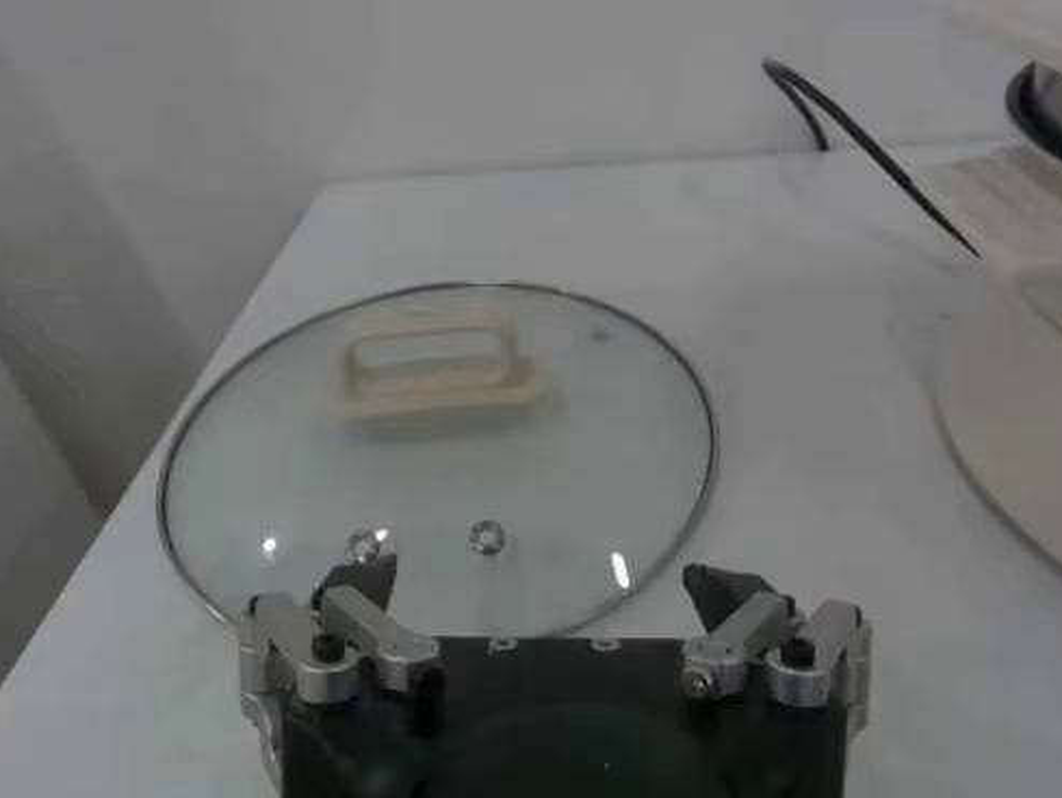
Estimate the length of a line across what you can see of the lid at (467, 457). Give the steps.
Real size ≈ 27.4 cm
Endpoints: (175, 440), (712, 473)
Size in the image = √((712 − 175)² + (473 − 440)²) = 538 px
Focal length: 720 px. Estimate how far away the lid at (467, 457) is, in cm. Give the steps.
Distance = focal length × real size ÷ size in the image = 720 × 27.4 ÷ 538 = 36.7 cm
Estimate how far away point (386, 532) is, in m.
0.316
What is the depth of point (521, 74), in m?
0.590
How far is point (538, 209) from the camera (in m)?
0.570
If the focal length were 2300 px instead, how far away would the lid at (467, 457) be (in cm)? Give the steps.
Distance = focal length × real size ÷ size in the image = 2300 × 27.4 ÷ 538 = 117.1 cm
